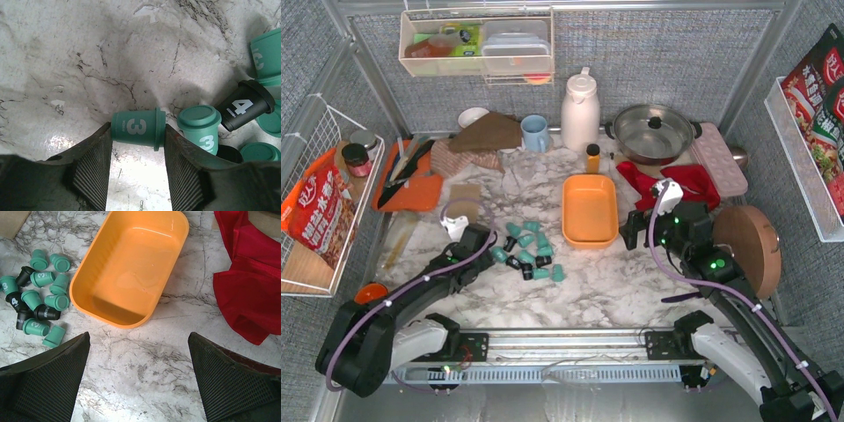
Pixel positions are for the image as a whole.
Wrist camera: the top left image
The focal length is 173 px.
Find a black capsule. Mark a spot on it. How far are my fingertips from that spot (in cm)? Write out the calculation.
Where the fingertips would meet: pixel (133, 126), depth ~ 15.0 cm
Black capsule: pixel (243, 105), depth ~ 14.1 cm
Forward = object depth - fingertip depth = 14.1 - 15.0 = -0.9 cm
Right of the fingertips ~ 9.2 cm
Down from the fingertips ~ -1.8 cm
Total distance = sqrt(forward**2 + right**2 + down**2) = sqrt((-0.9)**2 + 9.2**2 + (-1.8)**2) = 9.4 cm
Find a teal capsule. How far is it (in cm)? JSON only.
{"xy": [134, 128], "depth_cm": 13.1}
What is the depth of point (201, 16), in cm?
15.0
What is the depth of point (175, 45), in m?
0.152
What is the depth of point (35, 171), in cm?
4.2
